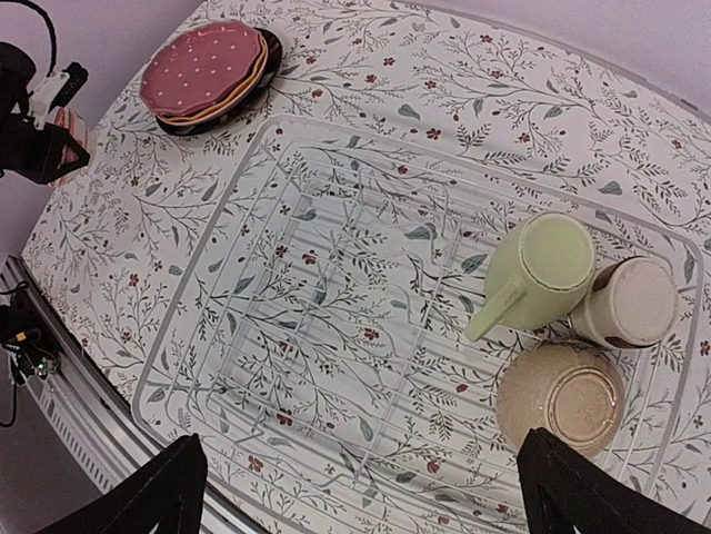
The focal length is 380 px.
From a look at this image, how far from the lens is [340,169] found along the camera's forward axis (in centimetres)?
42.8

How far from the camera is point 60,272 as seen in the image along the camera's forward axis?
49.1 cm

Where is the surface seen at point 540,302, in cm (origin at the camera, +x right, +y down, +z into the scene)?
(12.4, 2.5, 23.5)

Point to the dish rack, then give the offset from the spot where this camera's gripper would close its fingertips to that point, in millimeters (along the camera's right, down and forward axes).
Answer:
(236,191), offset (-152, -143, 357)

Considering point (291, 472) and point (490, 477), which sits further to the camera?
point (291, 472)

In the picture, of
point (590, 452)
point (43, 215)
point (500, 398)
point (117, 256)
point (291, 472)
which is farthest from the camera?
point (43, 215)

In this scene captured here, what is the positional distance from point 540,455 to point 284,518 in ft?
1.125

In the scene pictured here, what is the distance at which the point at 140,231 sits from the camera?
46.9 cm

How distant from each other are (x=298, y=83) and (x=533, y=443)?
0.516m

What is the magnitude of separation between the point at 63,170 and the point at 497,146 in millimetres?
519

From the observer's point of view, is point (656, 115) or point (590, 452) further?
point (656, 115)

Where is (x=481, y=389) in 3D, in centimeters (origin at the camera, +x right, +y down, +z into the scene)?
(11.6, 11.6, 32.7)

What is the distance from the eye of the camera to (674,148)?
34.7 cm

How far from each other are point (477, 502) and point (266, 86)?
21.67 inches

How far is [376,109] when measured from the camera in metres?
0.444

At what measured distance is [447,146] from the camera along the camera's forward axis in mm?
409

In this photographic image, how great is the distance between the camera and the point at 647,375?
0.955ft

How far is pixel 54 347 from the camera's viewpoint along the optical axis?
0.444 m
